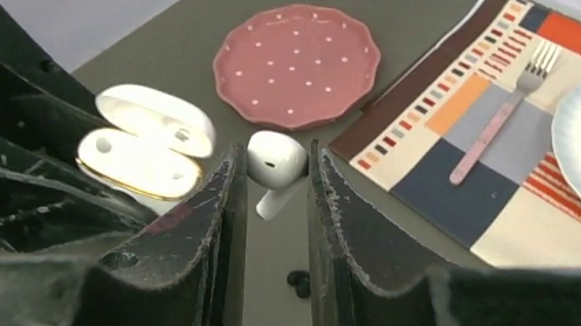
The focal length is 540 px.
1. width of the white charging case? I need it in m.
0.043 m
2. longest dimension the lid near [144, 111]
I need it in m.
0.050 m
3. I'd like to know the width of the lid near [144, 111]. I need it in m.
0.020 m
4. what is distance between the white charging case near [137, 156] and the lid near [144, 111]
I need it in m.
0.018 m
